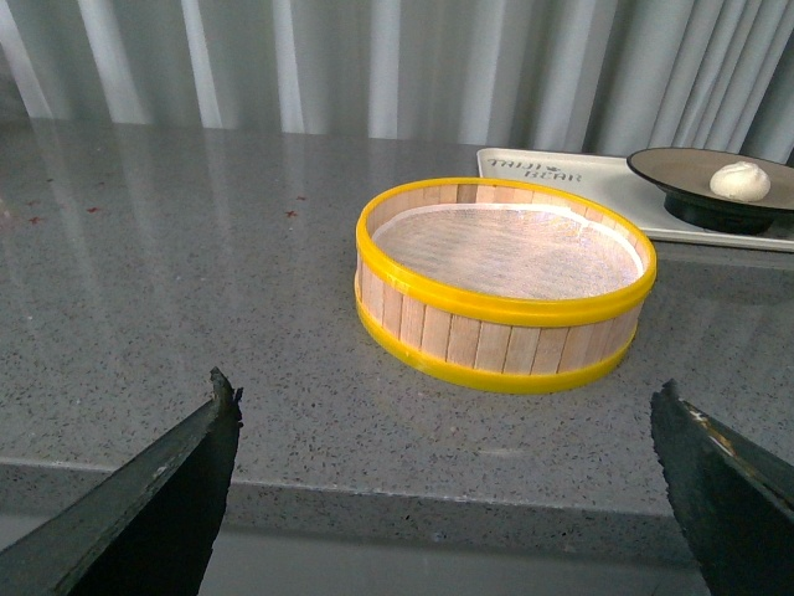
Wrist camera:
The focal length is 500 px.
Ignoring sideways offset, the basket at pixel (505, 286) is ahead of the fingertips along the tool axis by 25 cm.
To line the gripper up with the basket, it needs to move 7 cm to the right.
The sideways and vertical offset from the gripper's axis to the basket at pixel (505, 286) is 7 cm to the right and 10 cm down.
